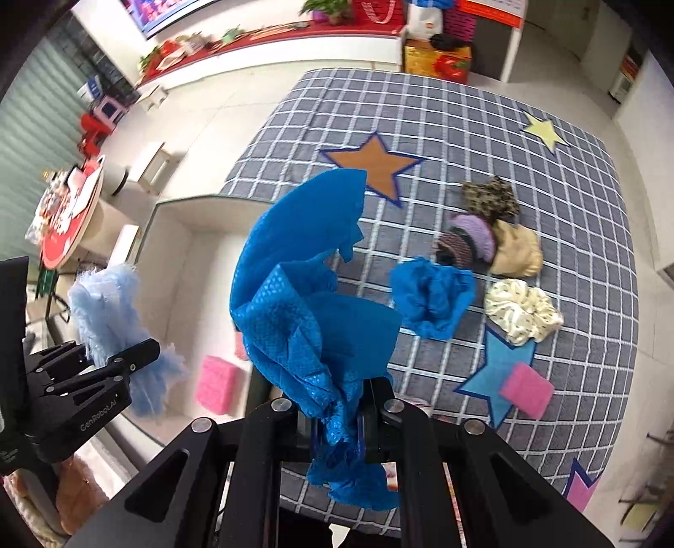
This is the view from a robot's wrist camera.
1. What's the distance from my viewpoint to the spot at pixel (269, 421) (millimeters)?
68 mm
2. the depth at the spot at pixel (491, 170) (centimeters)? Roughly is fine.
33 cm
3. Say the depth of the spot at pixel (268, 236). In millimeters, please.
82 mm
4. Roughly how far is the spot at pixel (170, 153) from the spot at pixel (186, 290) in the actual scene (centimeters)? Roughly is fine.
159 cm
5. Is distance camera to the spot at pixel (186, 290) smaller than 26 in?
Yes
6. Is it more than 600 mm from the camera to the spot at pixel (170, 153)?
Yes
